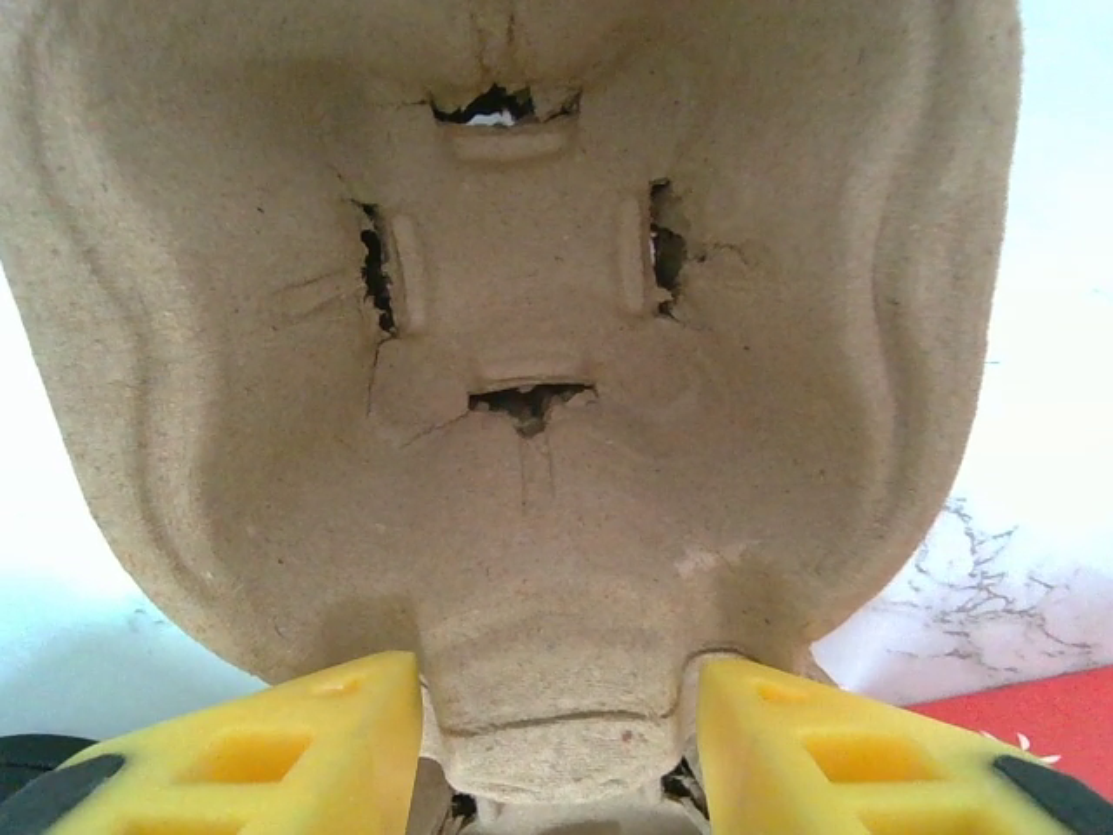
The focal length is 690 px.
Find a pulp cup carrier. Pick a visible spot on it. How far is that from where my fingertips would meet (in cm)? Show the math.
Where the fingertips would meet: at (560, 687), depth ≈ 9.3 cm
Pulp cup carrier: at (522, 347), depth ≈ 11.7 cm
Forward = object depth − fingertip depth = 11.7 − 9.3 = 2.4 cm
Right of the fingertips ≈ -0.6 cm
Down from the fingertips ≈ -4.9 cm
Straight-line distance = √(forward² + right² + down²) = √(2.4² + (-0.6)² + (-4.9)²) = 5.5 cm
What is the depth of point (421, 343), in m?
0.115
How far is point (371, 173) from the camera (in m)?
0.103
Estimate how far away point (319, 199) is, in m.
0.096
